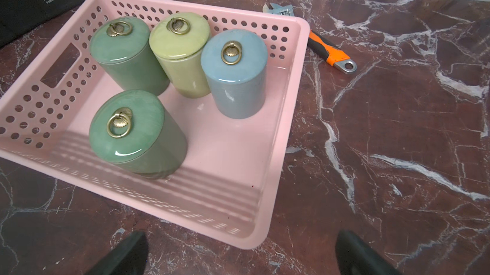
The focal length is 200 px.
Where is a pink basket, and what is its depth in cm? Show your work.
Position in the image: (216, 198)
Endpoints: (113, 199), (188, 3)
Apparent span = √((188 - 113)² + (199 - 3)²) = 210 px
Physical span ≈ 25.7 cm
Distance from the camera = focal length · physical span / apparent span = 200 · 25.7 / 210 = 24.5 cm
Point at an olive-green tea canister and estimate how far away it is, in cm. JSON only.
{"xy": [137, 139], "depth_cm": 19.7}
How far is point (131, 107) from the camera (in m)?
0.21
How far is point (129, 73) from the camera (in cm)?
27.1
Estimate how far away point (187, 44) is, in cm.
24.3
